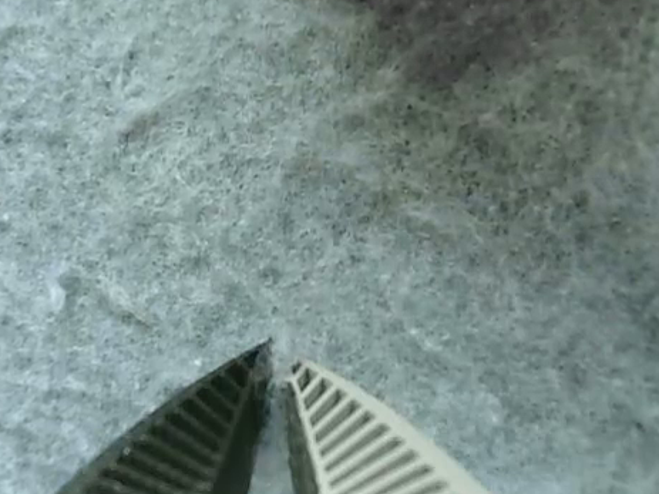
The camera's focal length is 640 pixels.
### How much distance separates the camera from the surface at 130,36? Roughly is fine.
Approximately 15 cm.

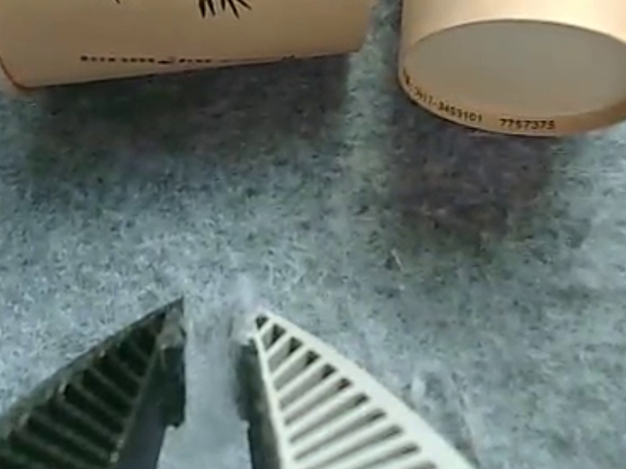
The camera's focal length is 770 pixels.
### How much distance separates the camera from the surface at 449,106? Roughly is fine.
Approximately 19 cm.

